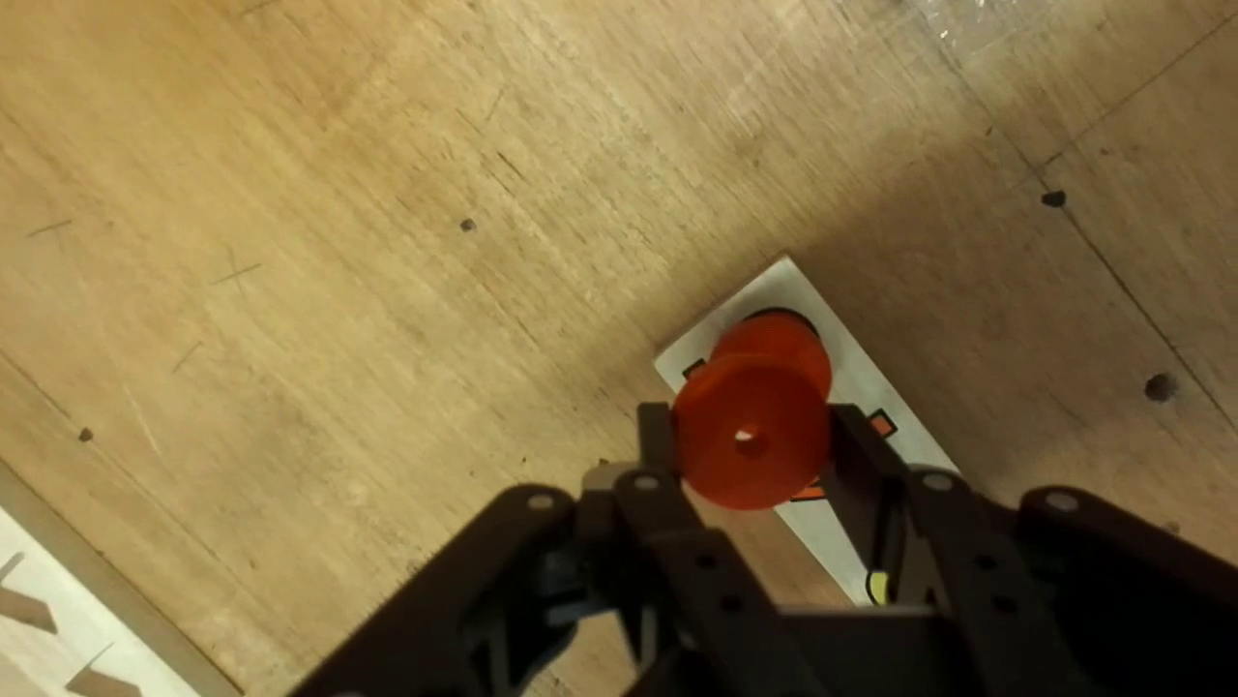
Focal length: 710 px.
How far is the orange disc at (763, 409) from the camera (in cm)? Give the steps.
Actual size ≈ 3.5 cm
Opposite edges: (672, 409), (828, 409)
Size in the image = 828 − 672 = 156 px
Distance = focal length × actual size / size in the image = 710 × 3.5 / 156 = 15.9 cm
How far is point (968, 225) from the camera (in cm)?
21.6
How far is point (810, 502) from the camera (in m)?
0.241
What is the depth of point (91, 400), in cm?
26.3
